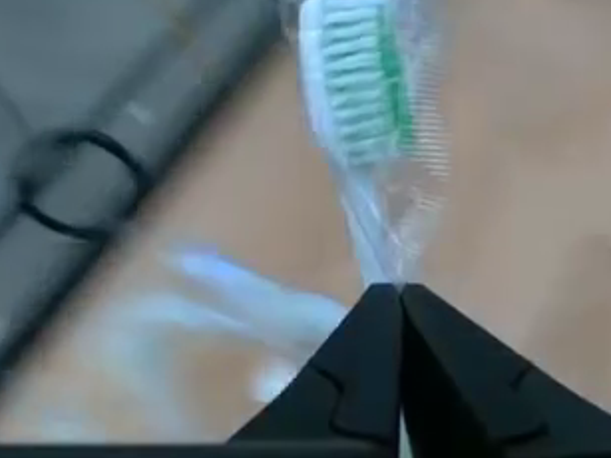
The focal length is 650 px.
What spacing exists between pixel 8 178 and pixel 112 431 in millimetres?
1645

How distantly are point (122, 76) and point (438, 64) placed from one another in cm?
167.0

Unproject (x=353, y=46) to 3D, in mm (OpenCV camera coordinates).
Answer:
(9, -33, 116)

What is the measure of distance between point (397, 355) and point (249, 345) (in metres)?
0.348

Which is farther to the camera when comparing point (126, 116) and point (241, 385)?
point (126, 116)

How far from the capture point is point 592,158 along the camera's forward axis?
43.2cm

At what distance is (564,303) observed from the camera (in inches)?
14.98

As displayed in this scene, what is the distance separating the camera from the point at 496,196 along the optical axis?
43.4 cm

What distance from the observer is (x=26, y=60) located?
218.5 cm

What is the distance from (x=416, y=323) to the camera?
89 millimetres

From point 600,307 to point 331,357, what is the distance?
342 millimetres

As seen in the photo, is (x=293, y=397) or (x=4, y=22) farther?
(x=4, y=22)

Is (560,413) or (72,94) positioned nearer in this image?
(560,413)

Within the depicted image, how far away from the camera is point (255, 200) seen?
0.485m

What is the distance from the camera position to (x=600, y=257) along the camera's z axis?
391 millimetres

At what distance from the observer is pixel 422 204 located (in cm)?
44.6

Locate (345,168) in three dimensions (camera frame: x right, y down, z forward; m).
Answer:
(0.007, -0.011, 0.116)
